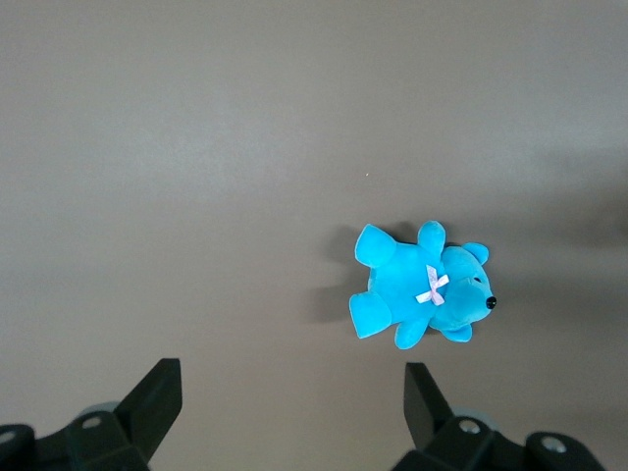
From this vantage point, how far off is point (237, 456)? Tell me briefly.
=> Point (237, 456) has a depth from the camera of 61.3 centimeters.
Can you tell how far point (361, 120) is from the camera? Tell me briefly.
=> Point (361, 120) appears at a camera distance of 52.2 centimeters.
What's the camera's distance to point (469, 210)? Tell me briefly.
=> The camera is separated from point (469, 210) by 53.4 centimeters.
For this image, determine the depth of point (309, 377). Tell me briefly.
=> The image puts point (309, 377) at a depth of 58.4 centimeters.
Distance, point (361, 120) to point (309, 377)? Use a full sentence.
=> A string stretched from point (361, 120) to point (309, 377) would measure 38.8 centimeters.
I'd like the distance from the camera to point (176, 100). Tell me briefly.
=> Along the camera's viewing axis, point (176, 100) is 52.3 centimeters out.
